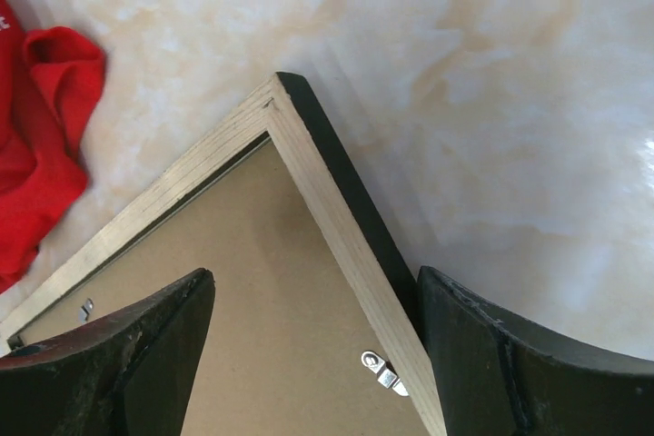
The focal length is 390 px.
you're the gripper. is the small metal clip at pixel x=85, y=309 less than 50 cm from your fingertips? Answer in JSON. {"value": true}
